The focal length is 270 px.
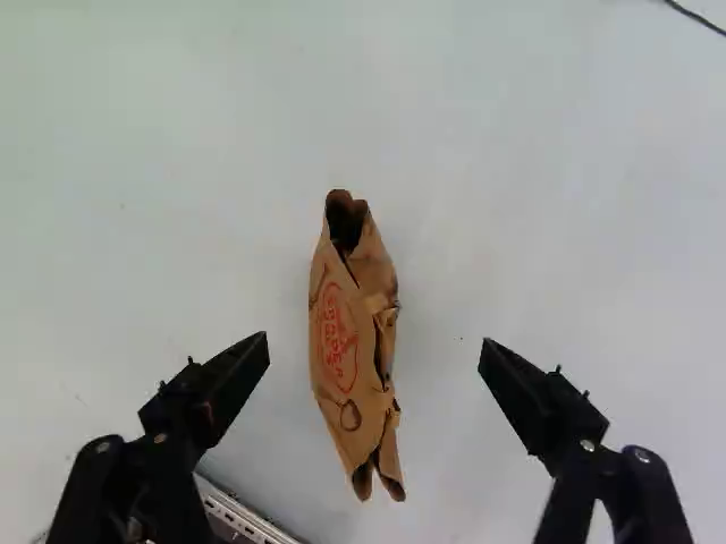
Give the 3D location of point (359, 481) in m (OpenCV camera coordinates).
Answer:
(-0.015, 0.235, 0.321)

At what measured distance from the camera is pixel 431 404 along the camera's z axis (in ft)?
2.235

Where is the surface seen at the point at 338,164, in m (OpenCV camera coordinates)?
(-0.079, -0.285, 0.646)

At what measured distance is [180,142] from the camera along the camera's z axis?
0.615m

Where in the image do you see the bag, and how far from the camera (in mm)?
(352,339), 395 mm

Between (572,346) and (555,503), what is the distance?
78.6 centimetres

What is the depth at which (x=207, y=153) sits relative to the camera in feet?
2.037

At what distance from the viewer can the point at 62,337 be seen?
0.606m

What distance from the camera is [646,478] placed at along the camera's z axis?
0.093m

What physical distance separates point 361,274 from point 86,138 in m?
0.759

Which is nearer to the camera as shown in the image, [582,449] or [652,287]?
[582,449]

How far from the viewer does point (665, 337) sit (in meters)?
0.733

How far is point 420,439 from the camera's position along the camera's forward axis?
2.236 feet

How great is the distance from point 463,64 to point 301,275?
0.660 meters

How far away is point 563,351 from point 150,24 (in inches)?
50.65

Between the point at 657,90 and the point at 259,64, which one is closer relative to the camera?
the point at 259,64

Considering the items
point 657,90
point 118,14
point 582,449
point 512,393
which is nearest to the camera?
point 582,449

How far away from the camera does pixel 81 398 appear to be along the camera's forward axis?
2.009ft
